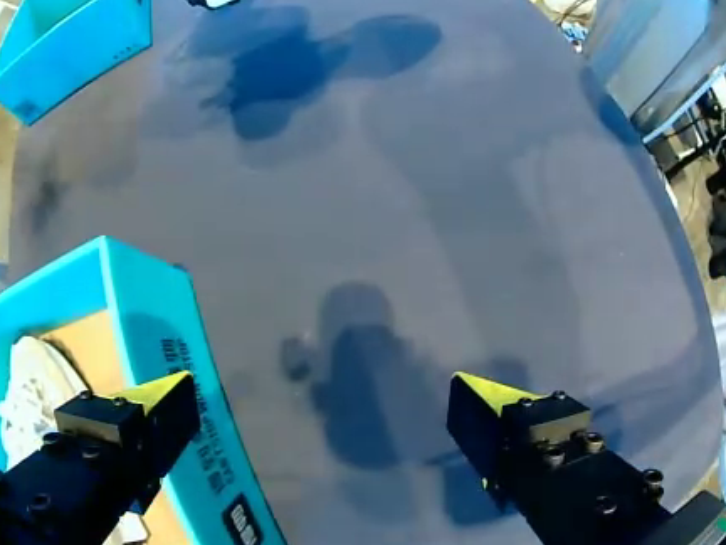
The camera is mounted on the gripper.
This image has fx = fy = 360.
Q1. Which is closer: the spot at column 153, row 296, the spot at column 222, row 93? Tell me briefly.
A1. The spot at column 153, row 296 is closer to the camera.

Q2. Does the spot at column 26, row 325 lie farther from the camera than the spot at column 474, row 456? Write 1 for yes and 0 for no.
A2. 1

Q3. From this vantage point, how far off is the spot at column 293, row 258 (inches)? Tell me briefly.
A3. 13.9 inches or so.

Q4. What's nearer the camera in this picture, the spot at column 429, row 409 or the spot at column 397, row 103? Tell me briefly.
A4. I'd say the spot at column 429, row 409.

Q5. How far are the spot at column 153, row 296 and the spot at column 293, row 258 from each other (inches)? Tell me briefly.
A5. Around 5.7 inches, point to point.

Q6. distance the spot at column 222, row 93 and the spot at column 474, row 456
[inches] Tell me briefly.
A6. approx 18.5 inches

